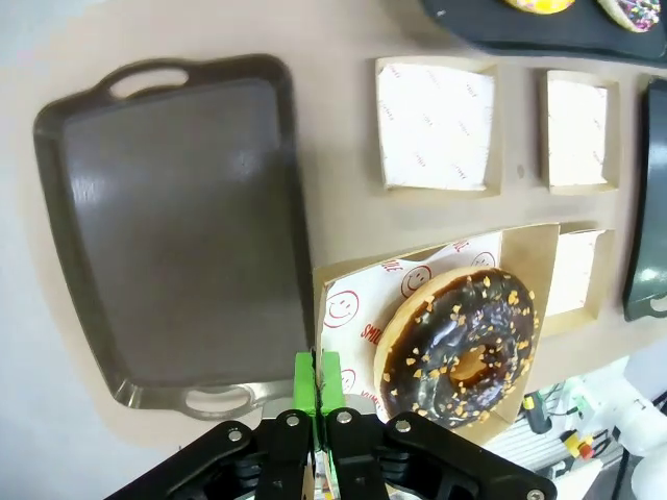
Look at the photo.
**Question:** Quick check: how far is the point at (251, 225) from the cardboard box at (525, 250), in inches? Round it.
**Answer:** Close to 11 in.

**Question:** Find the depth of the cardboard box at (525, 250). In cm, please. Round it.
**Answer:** Its depth is about 16 cm.

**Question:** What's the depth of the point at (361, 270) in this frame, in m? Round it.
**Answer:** 0.13 m or so.

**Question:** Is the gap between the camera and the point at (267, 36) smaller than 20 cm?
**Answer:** No.

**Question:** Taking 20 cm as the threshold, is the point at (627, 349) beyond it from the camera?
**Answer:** Yes.

